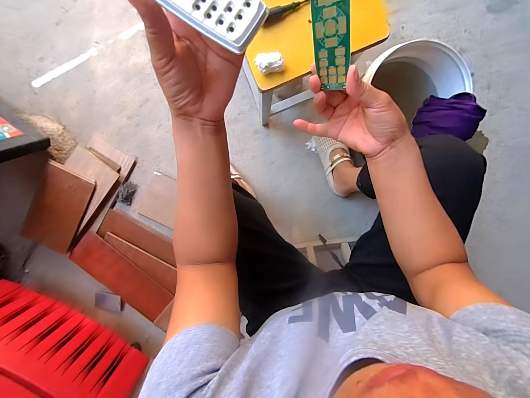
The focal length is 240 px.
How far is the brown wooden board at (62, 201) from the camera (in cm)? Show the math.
Endpoints: (73, 172), (42, 244)
Actual span: about 27.4 cm
Span in the image = sqrt((73 - 42)^2 + (244 - 172)^2) = 78 px
Distance from the camera = focal length * actual span / span in the image = 240 * 27.4 / 78 = 84.3 cm
